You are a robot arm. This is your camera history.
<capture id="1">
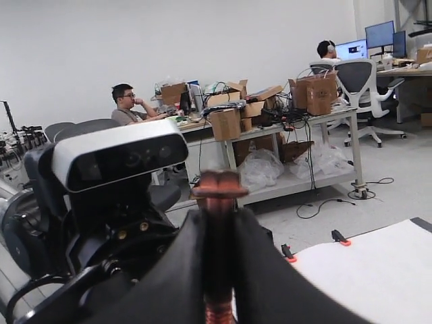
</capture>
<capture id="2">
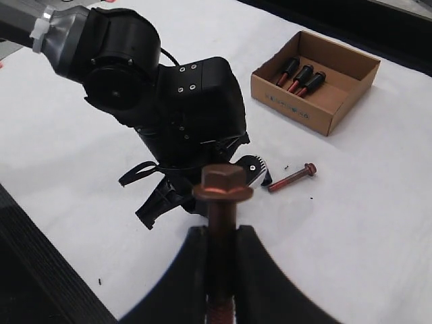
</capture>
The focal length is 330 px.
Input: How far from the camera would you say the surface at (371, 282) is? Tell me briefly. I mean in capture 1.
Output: 0.58m, roughly.
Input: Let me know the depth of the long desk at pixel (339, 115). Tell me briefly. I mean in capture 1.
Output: Somewhere near 2.44m.
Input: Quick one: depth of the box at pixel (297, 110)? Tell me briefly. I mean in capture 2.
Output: About 0.51m.
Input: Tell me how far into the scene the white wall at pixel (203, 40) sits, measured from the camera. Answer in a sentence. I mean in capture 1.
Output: It's about 4.03m away.
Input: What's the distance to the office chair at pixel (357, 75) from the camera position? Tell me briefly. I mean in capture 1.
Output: Roughly 3.42m from the viewpoint.
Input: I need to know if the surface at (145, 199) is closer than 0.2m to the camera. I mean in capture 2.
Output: no
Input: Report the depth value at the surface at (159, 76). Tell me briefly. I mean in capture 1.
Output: Around 3.99m.
